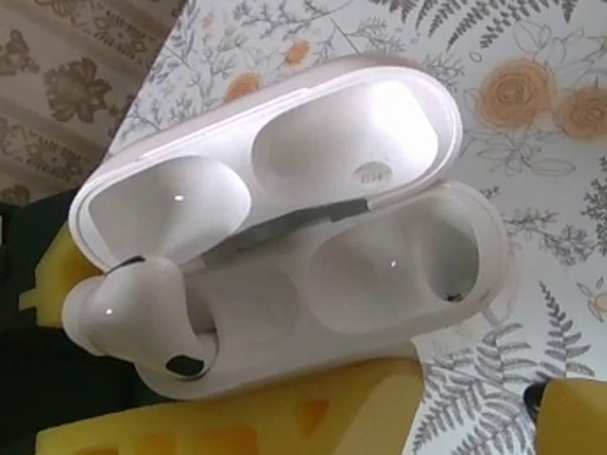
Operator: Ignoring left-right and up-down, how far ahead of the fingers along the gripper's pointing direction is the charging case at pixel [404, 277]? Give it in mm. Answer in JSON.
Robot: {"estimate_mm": 13}
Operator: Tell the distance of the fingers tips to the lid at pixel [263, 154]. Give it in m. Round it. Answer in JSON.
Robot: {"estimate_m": 0.04}
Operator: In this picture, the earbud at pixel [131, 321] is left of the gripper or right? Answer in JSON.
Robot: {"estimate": "left"}
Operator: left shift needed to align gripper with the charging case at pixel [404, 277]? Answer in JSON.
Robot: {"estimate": false}
